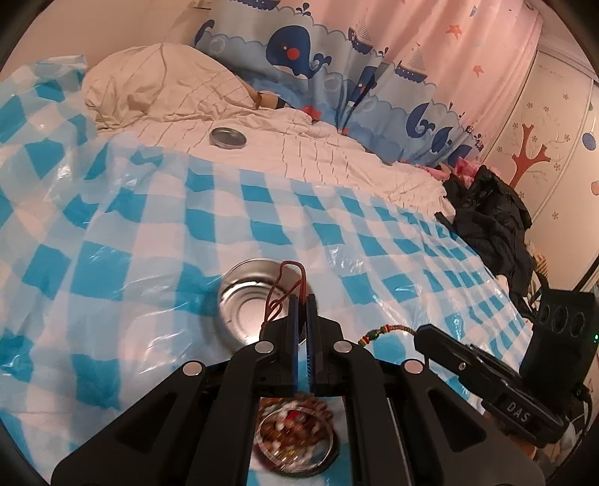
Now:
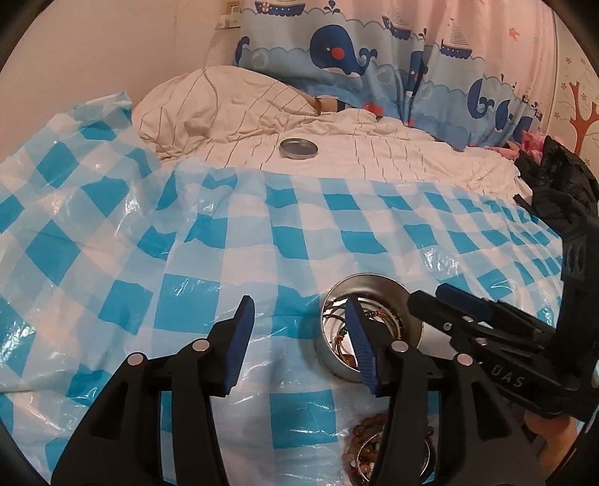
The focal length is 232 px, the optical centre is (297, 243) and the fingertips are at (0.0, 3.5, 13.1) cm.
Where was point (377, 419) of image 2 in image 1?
[275, 399]
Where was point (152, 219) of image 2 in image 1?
[80, 187]
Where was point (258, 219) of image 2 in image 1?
[175, 199]
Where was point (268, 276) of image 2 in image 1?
[176, 252]
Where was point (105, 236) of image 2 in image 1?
[36, 199]
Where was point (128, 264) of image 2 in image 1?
[53, 230]
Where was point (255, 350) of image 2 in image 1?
[158, 322]
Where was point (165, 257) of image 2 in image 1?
[85, 226]
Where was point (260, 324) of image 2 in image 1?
[164, 297]
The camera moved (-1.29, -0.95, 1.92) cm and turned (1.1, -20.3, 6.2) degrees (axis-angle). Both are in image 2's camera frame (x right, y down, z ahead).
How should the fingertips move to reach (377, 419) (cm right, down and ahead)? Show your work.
Same point in image 1: (275, 399)
Lens distortion: too large to triangulate
Estimated depth ~ 15.6 cm
Right of the camera ~ 7.3 cm
Down from the camera ~ 16.1 cm
Offset = (right, down, depth) - fingertips = (7.3, 16.1, 15.6) - (0.0, 3.5, 13.1) = (7.3, 12.6, 2.5) cm
Between the fingers? no
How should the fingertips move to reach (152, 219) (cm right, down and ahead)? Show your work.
Same point in image 1: (80, 187)
Lens distortion: too large to triangulate
Estimated depth ~ 28.5 cm
Right of the camera ~ -20.8 cm
Down from the camera ~ -3.5 cm
Offset = (right, down, depth) - fingertips = (-20.8, -3.5, 28.5) - (0.0, 3.5, 13.1) = (-20.8, -7.0, 15.4) cm
Between the fingers? no
